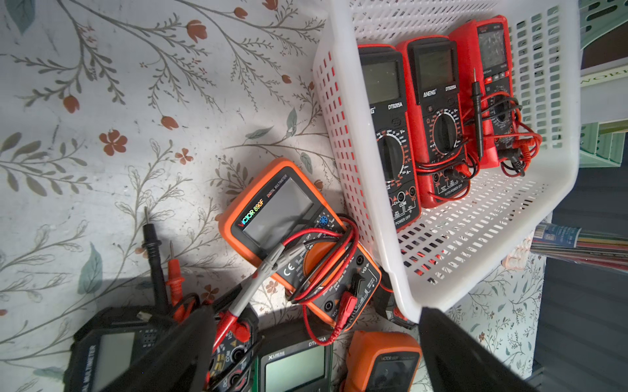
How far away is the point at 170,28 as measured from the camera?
17.1cm

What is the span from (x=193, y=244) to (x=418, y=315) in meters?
0.19

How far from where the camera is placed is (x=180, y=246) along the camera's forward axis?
18.6 cm

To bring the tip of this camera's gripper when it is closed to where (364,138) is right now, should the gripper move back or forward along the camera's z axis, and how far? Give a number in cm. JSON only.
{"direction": "forward", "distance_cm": 4.0}

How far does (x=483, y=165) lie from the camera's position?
0.965 feet

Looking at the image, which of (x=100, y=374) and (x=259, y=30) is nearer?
(x=100, y=374)

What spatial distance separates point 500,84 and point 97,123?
1.383 feet

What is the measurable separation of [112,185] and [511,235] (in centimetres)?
36.6

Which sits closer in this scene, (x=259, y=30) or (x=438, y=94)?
(x=259, y=30)

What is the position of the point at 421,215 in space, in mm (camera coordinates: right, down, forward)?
(137, 23, 281)

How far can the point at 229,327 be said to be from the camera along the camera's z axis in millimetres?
154

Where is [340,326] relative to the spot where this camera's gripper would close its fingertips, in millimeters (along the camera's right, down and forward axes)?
(25, 65, 112)

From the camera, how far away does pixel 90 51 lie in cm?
15.2

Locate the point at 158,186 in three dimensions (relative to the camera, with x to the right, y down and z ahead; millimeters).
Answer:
(-124, -7, 175)

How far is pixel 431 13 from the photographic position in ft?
0.76

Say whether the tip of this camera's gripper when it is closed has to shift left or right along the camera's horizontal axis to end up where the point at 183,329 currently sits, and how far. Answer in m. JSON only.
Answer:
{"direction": "left", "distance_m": 0.047}

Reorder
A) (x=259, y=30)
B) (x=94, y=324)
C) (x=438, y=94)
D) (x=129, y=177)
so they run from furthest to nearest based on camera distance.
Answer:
(x=438, y=94), (x=259, y=30), (x=129, y=177), (x=94, y=324)

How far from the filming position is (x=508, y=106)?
287 millimetres

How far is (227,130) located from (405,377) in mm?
330

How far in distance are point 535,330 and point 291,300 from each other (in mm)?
679

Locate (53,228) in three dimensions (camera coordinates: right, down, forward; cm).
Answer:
(-17.9, 2.1, 15.1)

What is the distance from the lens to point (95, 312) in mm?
164

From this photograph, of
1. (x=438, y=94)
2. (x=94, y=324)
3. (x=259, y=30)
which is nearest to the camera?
(x=94, y=324)

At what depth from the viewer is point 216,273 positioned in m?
0.20

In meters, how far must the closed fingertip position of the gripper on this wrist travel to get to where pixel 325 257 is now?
0.09

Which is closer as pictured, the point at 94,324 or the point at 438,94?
the point at 94,324

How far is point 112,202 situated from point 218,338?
0.12m
